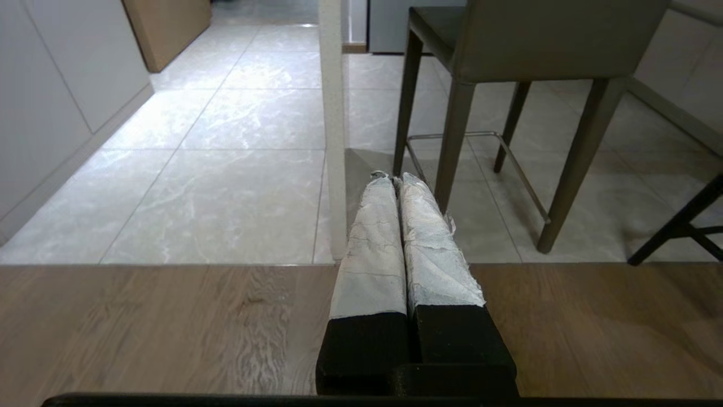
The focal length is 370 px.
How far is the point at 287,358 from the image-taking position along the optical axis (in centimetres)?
80.4

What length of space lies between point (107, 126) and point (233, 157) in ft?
1.832

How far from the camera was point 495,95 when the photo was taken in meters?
1.839

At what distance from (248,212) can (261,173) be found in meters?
0.211

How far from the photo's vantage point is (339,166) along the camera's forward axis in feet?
2.629

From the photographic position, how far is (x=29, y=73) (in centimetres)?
112.0

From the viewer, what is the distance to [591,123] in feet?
2.577

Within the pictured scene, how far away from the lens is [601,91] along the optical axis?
746 millimetres

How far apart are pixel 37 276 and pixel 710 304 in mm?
1747

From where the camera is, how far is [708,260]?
103.5 centimetres

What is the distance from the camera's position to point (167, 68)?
2051 mm

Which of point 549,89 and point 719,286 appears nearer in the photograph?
point 719,286

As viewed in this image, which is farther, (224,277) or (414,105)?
(414,105)

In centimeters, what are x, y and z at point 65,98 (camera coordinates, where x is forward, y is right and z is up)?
(125.3, -102.6, 37.8)

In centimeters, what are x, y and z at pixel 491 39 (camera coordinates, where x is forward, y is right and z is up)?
(63.2, 22.4, 29.1)

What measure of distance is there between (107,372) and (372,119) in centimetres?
128.8

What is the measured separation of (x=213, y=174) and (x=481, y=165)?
3.208ft

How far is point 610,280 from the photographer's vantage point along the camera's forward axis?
981 mm

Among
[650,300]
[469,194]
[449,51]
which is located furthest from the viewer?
[469,194]

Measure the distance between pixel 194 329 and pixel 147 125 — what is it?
1.086 m

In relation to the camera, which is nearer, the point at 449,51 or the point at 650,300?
the point at 449,51

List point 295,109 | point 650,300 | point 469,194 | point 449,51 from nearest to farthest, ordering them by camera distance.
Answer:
1. point 449,51
2. point 650,300
3. point 469,194
4. point 295,109

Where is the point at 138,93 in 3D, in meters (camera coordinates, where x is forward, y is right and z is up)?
(1.670, -1.026, 0.525)
